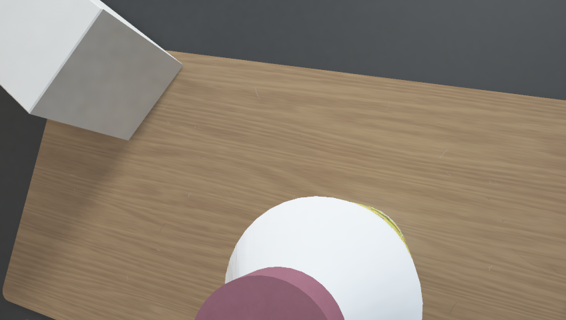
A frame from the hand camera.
Find how much deeper the spot at pixel (214, 145) is than the box near (81, 65) in this image.
1: 5.7 cm 2: 8.4 cm
1: 5.7 cm
Determine whether the spot at pixel (404, 308) is located at a distance greater than 5.7 cm from the camera.
1: Yes 2: No
1: Yes
Is the bottle near (325, 254) more than 5.1 cm from where the picture was taken?
1: Yes 2: No
1: Yes
Next: depth of the spot at pixel (93, 55) minus depth of the spot at pixel (356, 247).
1: 12.4 cm 2: 7.2 cm
1: 12.4 cm
Which has the larger distance to the camera, the spot at pixel (33, 71) or the spot at pixel (207, 233)?
1: the spot at pixel (207, 233) 2: the spot at pixel (33, 71)
1: the spot at pixel (207, 233)
